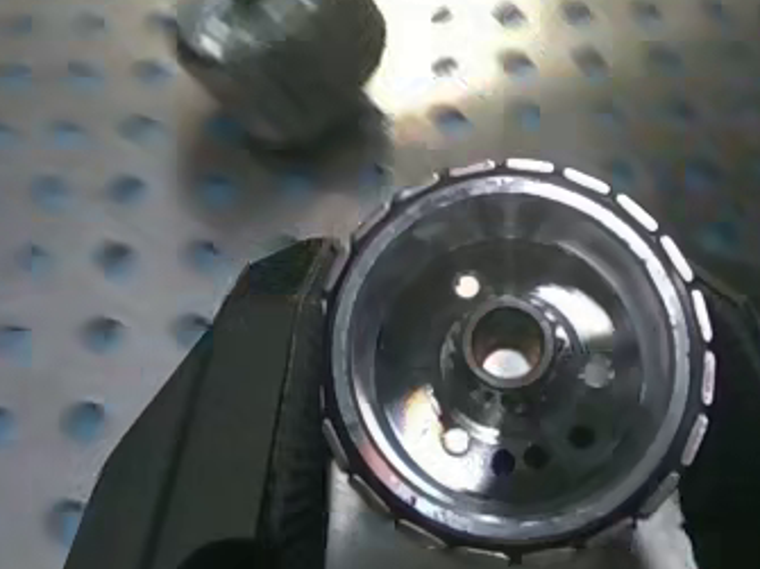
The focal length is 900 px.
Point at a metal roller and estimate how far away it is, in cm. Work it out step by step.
Location: (522, 366)
Edge pixels: (331, 319), (712, 395)
Size in the image = √((712 − 331)² + (395 − 319)²) = 389 px
Real size ≈ 3.9 cm
Depth = focal length × real size ÷ size in the image = 900 × 3.9 ÷ 389 = 9.0 cm
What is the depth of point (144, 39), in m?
0.20
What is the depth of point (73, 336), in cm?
14.9
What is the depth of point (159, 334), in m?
0.15
